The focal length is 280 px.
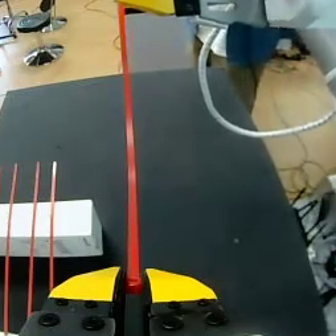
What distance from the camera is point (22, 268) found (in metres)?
0.46

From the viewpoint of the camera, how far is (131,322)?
424 mm

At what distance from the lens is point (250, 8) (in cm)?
20.3

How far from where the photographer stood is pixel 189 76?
2.627 ft

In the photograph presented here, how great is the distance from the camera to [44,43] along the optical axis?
7.856 ft

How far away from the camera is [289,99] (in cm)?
194.1

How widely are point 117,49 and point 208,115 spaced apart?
1919 millimetres

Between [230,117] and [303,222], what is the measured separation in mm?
808

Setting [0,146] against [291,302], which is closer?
[291,302]

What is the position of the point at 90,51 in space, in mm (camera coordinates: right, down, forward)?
(-682, -1053, 2294)

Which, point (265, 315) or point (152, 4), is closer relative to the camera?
point (152, 4)

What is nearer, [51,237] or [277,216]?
[51,237]

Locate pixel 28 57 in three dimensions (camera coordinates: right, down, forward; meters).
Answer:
(-1.252, -1.000, 2.171)

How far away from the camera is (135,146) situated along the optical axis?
0.64 meters

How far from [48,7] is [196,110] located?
180.3 cm

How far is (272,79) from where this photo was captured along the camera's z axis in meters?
2.07

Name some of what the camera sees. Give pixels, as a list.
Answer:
- red tape (131, 126)

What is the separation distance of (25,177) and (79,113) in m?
0.23
